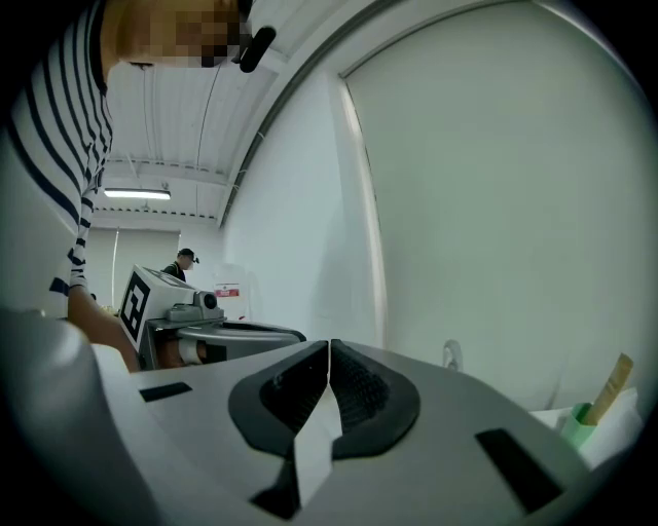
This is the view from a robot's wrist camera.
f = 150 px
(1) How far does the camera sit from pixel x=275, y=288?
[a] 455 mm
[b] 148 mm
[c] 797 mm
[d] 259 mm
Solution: [c] 797 mm
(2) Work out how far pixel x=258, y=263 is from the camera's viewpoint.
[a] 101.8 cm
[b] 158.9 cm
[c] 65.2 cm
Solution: [a] 101.8 cm
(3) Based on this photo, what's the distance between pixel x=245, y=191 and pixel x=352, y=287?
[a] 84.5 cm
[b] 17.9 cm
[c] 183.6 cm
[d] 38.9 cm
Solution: [c] 183.6 cm
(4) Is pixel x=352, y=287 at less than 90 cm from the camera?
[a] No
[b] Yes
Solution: [b] Yes
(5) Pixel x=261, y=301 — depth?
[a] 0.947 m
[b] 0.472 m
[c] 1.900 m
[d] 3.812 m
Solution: [a] 0.947 m
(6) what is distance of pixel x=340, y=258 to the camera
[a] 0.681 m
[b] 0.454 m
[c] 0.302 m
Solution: [b] 0.454 m
